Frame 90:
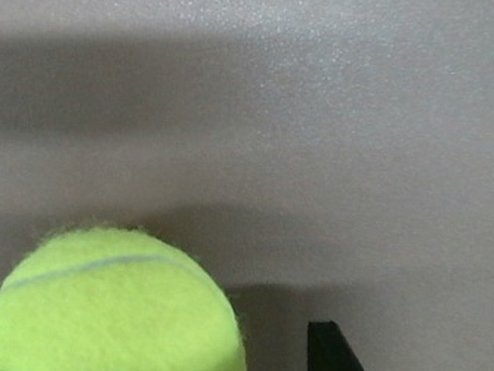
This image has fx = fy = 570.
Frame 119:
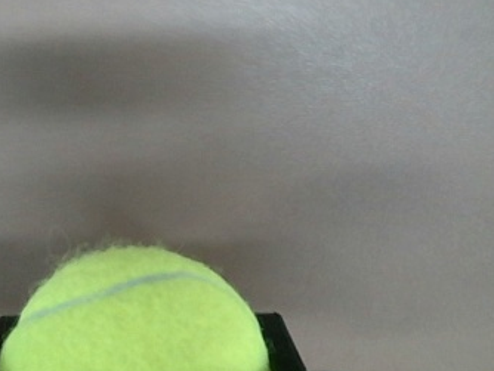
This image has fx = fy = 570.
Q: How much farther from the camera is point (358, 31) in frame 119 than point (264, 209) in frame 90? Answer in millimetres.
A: 45 mm.
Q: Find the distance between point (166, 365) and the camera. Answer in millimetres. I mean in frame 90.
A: 120 mm.
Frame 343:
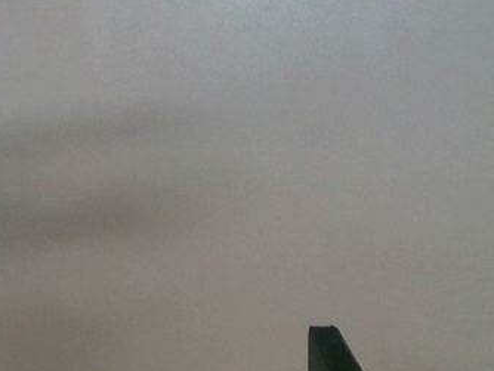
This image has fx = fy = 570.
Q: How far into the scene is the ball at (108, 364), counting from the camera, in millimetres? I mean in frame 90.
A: 116 mm.
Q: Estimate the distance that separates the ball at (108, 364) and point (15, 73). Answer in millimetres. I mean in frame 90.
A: 87 mm.
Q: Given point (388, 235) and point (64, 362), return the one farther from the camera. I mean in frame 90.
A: Point (388, 235).
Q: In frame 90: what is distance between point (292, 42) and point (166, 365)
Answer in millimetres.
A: 94 mm.
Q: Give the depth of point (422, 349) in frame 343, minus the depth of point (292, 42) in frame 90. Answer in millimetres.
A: 541 mm.
